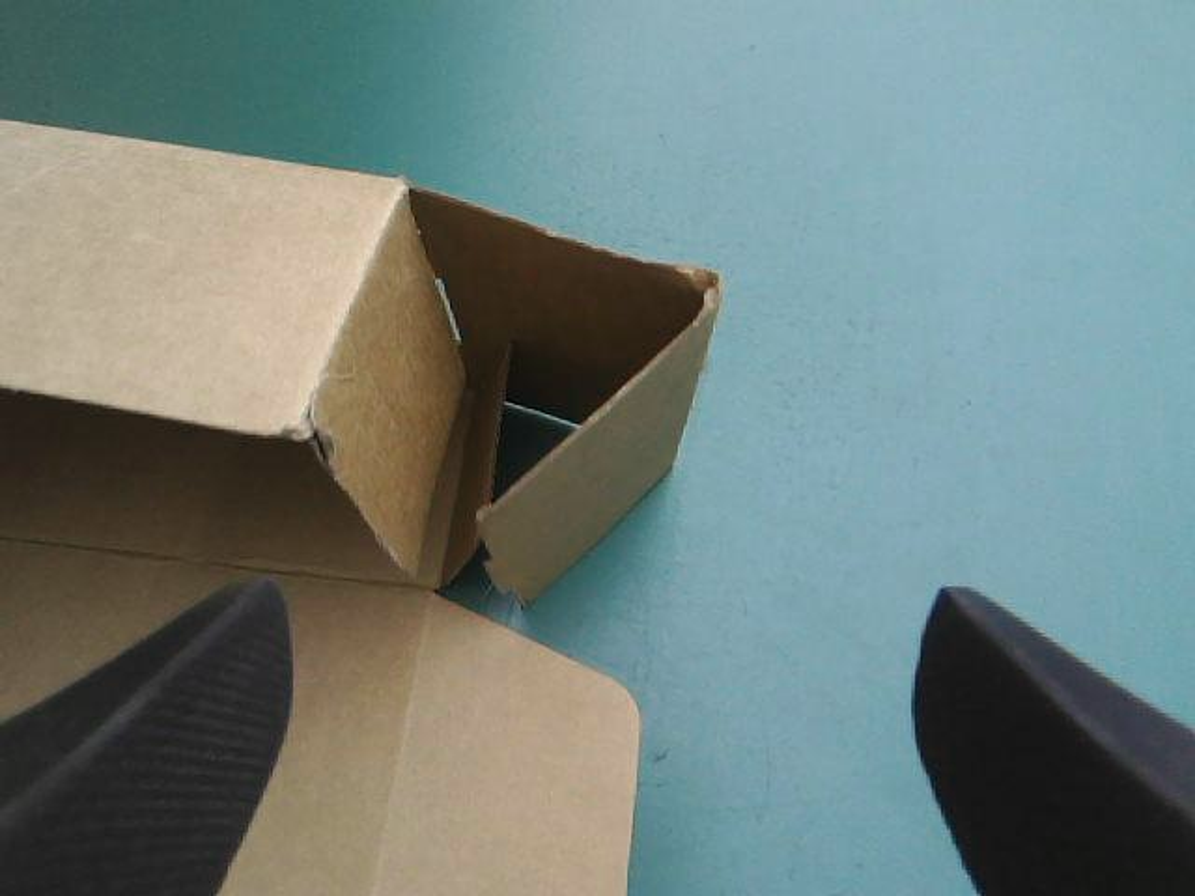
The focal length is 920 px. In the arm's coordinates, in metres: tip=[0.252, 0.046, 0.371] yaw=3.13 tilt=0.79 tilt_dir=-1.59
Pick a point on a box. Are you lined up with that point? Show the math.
Box: pixel (264, 359)
Where the gripper would land, going straight down: (584, 771)
Error right in the picture ≈ -0.092 m
Error up in the picture ≈ 0.095 m
Picture right, in the arm's axes = (cos(yaw), sin(yaw)) = (cos(3.13), sin(3.13)) = (-1.000, 0.012)
Picture up, in the arm's axes = (-sin(yaw), cos(yaw)) = (-0.012, -1.000)
Move = error right * picture right + error up * picture up = -0.092 * (-1.000, 0.012) + 0.095 * (-0.012, -1.000) = (0.091, -0.096) m
Target = tip + move = (0.252, 0.046) + (0.091, -0.096) = (0.343, -0.050) m
Length of the move = sqrt(0.091^2 + (-0.096)^2) = 0.132 m
Lined up (within 0.02 m)? 0.132 >= 0.02, so no
